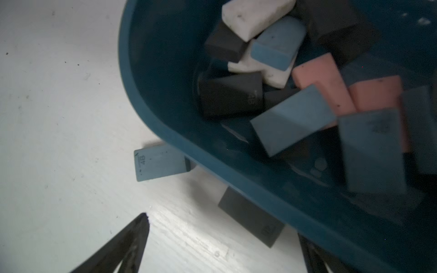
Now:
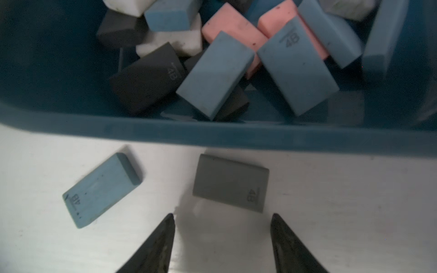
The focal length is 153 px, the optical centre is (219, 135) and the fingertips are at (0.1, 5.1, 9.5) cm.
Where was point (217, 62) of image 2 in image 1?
[297, 111]
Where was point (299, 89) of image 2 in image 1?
[363, 171]
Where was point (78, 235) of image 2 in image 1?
[134, 184]
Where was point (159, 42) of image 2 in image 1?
[250, 65]
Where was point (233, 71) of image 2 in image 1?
[308, 127]
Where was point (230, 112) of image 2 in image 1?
[287, 156]
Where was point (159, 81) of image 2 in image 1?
[237, 100]
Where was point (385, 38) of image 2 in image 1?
out of view
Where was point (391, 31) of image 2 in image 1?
out of view
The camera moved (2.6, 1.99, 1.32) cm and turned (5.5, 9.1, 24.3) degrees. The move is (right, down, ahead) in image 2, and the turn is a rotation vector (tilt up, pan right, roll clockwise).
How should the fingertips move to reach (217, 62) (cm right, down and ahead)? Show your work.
Same point in image 1: (297, 111)
Lens distortion: small
Without the rotation = (297, 111) rotated by (-5.5, -9.1, -24.3) degrees = (256, 104)
Disparity in y = 104 - 62 = 42 px
Pixels from centre = 104 - 135 = -31 px
Depth = (focal length * move down - pixels from centre * move ahead) / disparity = (153 * 1.99 - (-31) * 1.32) / 42 = (304.47 - (-40.92)) / 42 = 345.39 / 42 = 8.2 cm
Right of the camera: about -0.1 cm
Down from the camera: about -3.7 cm
From the fingertips = (right, down, depth) - fingertips = (-0.1, -3.7, 8.2) - (0.1, 5.1, 9.5) = (-0.2, -8.8, -1.3) cm
Is that point where the fingertips would close? no
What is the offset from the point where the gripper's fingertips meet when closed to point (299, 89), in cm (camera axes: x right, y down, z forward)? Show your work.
Same point in image 1: (363, 171)
Lens distortion: small, but non-square pixels can throw off triangulation
Depth by eye: about 8.6 cm
Right of the camera: about 4.5 cm
Down from the camera: about -2.4 cm
From the fingertips = (right, down, depth) - fingertips = (4.5, -2.4, 8.6) - (0.1, 5.1, 9.5) = (4.4, -7.5, -0.9) cm
Is that point where the fingertips would close? no
